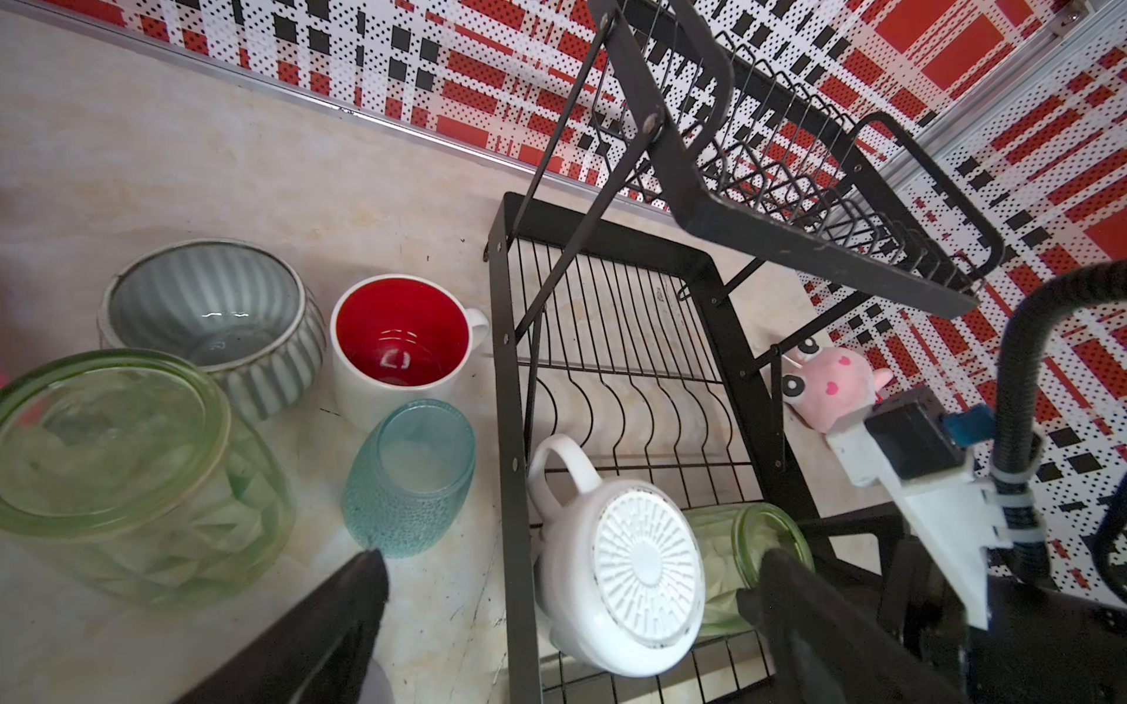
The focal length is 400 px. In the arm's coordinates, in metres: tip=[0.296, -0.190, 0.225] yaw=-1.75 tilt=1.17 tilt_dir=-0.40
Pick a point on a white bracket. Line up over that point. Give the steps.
White bracket: pixel (934, 506)
Spot straight below the gripper: (418, 630)
Error right in the picture: about 0.179 m
Error up in the picture: about 0.035 m
Picture right, in the arm's axes = (cos(yaw), sin(yaw)) = (cos(-1.75), sin(-1.75)) = (-0.178, -0.984)
Picture up, in the arm's axes = (-sin(yaw), cos(yaw)) = (0.984, -0.178)
Move = error right * picture right + error up * picture up = 0.179 * (-0.178, -0.984) + 0.035 * (0.984, -0.178) = (0.003, -0.182) m
New position = tip + move = (0.296, -0.190) + (0.003, -0.182) = (0.299, -0.372) m
Length of the move = sqrt(0.003^2 + (-0.182)^2) = 0.182 m
Lined up before the move (within 0.02 m)? 0.182 >= 0.02, so no
